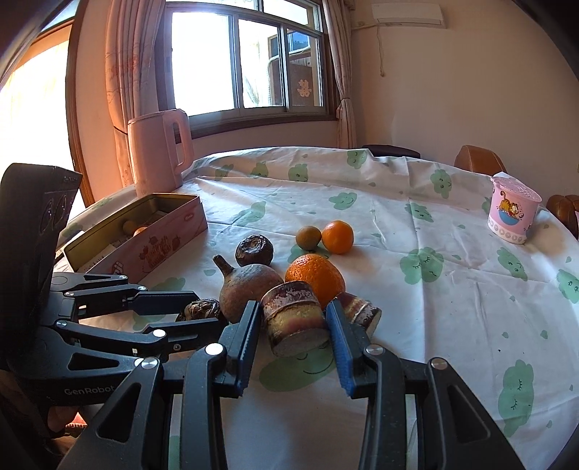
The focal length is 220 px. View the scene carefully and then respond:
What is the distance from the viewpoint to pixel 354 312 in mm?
127

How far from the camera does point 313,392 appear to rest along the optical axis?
11.3 cm

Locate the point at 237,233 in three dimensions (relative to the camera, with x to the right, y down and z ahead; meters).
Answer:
(-0.069, -0.020, 0.279)

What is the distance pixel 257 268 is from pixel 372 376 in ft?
0.34

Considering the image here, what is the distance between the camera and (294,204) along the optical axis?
35.0 cm

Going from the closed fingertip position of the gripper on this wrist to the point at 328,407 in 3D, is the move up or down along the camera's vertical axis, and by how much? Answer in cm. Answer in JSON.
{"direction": "down", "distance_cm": 5.5}

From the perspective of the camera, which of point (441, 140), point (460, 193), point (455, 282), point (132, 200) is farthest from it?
point (441, 140)

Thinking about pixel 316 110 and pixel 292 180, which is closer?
pixel 292 180

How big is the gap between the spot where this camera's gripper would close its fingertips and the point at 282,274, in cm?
7.9

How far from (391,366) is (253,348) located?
2.29 inches

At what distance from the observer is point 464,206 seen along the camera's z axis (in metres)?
0.31

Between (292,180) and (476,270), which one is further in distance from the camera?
(292,180)

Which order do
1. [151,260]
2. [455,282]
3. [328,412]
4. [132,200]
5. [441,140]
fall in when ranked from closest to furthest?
[328,412]
[455,282]
[151,260]
[132,200]
[441,140]

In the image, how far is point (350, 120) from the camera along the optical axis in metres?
2.02

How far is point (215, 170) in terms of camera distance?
49.9cm

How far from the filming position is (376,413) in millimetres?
46

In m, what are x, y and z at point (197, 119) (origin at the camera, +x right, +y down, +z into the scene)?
(-0.593, -0.819, 1.138)

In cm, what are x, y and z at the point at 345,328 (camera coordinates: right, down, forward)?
(2.4, 3.5, 9.2)

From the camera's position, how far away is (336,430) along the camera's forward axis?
0.09 m

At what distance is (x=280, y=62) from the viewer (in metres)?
1.42

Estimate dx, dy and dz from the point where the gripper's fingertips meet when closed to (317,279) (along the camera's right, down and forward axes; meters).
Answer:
(0.016, -0.016, 0.020)

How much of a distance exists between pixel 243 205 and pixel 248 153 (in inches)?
8.32

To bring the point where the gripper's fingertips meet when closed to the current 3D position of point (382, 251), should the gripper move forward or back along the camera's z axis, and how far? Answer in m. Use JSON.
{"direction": "forward", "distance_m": 0.095}

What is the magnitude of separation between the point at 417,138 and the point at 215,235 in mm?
2451

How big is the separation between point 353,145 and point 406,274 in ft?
7.79

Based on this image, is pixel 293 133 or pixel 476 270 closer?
pixel 476 270
